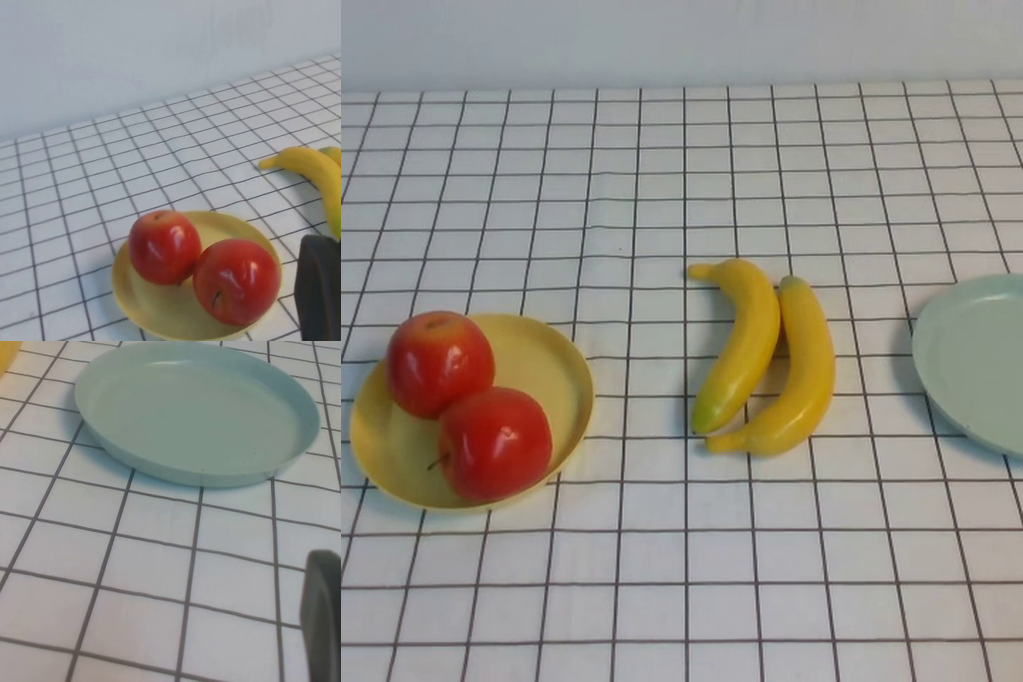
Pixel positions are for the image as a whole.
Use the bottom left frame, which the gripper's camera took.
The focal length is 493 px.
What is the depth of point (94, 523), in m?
0.313
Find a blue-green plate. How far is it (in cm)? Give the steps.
Pixel: (195, 405)
Edges: (74, 390), (315, 438)
Span in the image = √((315 − 74)² + (438 − 390)²) = 246 px
Actual span ≈ 18.8 cm
Distance from the camera = focal length × actual span ÷ span in the image = 493 × 18.8 ÷ 246 = 37.7 cm
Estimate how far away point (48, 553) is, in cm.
29.1
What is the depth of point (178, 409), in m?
0.409
